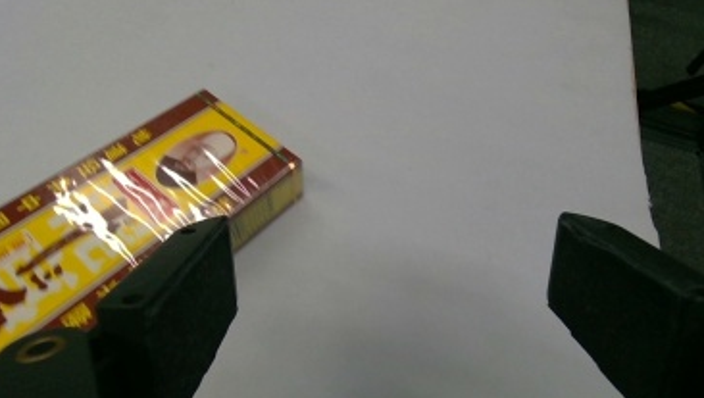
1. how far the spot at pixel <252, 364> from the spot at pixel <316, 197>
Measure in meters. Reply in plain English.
The direct distance between the spot at pixel <252, 364> and the spot at pixel <316, 197> works out to 0.077 m.
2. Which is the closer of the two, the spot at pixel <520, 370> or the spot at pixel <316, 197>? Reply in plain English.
Of the two, the spot at pixel <520, 370> and the spot at pixel <316, 197>, the one nearest the camera is the spot at pixel <520, 370>.
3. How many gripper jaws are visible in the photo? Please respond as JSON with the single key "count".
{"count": 2}
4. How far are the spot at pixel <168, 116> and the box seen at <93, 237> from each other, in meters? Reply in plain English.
The Euclidean distance from the spot at pixel <168, 116> to the box seen at <93, 237> measures 0.063 m.
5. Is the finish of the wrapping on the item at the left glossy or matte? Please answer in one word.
Glossy
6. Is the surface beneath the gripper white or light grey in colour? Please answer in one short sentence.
Yes, the surface is a pale white or light grey.
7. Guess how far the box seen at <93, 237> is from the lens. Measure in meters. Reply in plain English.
The box seen at <93, 237> has a depth from the camera of 0.152 m.
